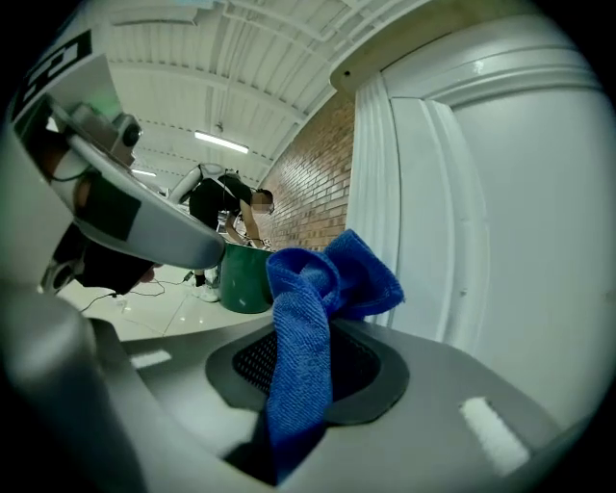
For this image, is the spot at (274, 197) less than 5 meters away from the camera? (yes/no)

Yes

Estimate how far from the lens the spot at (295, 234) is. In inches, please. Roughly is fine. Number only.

51

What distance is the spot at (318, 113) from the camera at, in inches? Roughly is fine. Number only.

62

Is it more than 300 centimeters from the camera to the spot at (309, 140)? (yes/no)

No

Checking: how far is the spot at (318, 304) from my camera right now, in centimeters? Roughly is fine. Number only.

8

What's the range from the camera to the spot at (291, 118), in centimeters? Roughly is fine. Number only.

203

